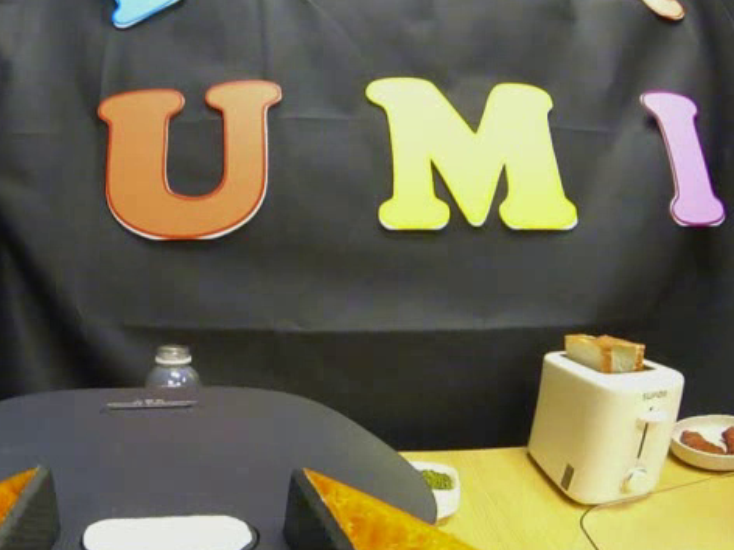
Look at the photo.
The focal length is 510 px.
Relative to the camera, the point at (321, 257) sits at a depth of 761 millimeters.
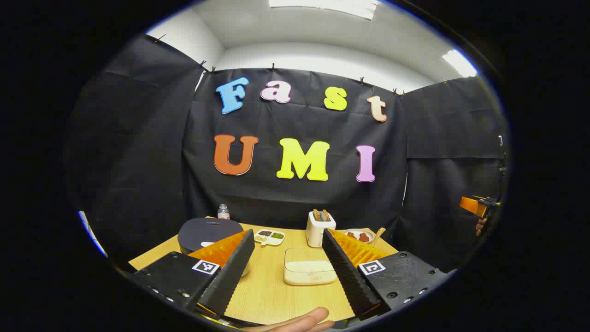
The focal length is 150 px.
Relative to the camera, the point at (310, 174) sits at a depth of 944 millimeters.
